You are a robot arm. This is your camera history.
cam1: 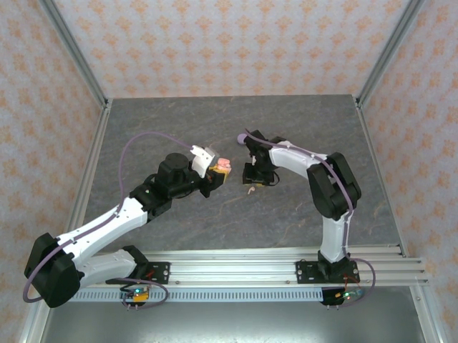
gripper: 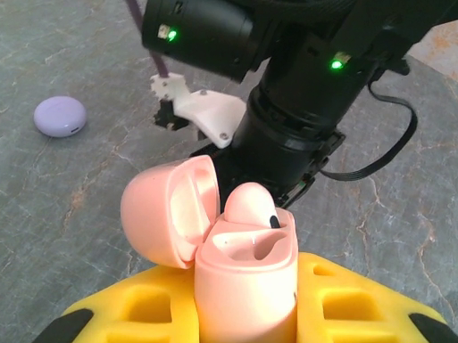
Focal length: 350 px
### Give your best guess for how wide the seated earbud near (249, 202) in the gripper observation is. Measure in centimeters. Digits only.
1.2

